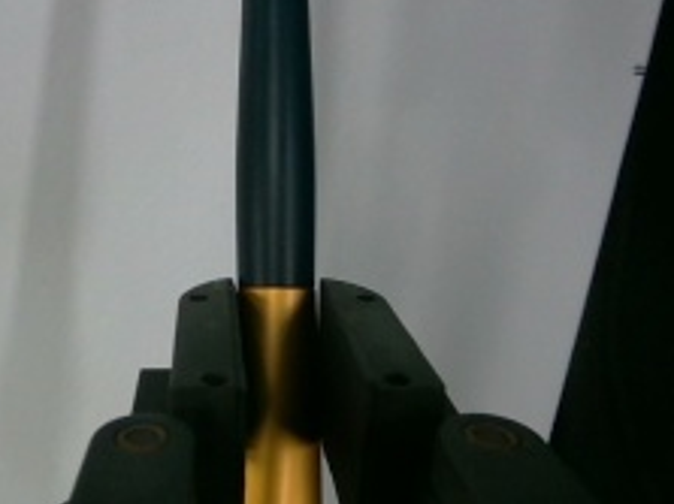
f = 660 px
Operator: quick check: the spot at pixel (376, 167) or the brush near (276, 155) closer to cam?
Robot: brush near (276, 155)
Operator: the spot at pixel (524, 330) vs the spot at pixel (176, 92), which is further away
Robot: spot at pixel (524, 330)
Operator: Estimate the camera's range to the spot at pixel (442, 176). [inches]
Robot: 8.1
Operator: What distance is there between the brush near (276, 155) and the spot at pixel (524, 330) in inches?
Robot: 5.9
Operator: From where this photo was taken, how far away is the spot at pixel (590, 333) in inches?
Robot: 8.7
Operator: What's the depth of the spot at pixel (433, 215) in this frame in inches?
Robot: 8.1
